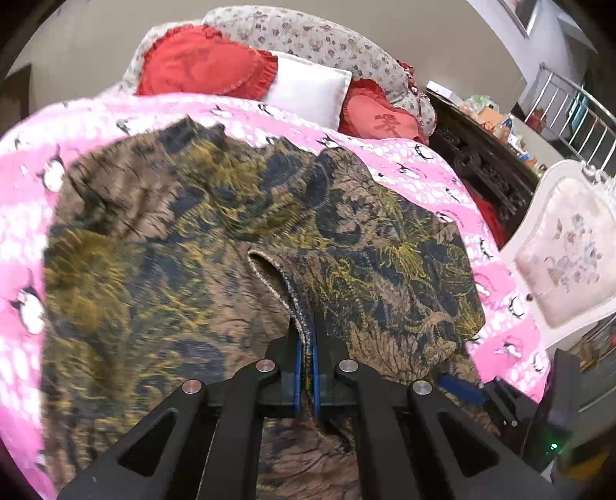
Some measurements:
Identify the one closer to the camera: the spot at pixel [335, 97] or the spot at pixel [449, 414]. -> the spot at pixel [449, 414]
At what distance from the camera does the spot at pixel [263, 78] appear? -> 52.3 centimeters.
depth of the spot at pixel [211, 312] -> That's 15.4 centimeters.
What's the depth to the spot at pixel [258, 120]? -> Maybe 30.8 centimeters.
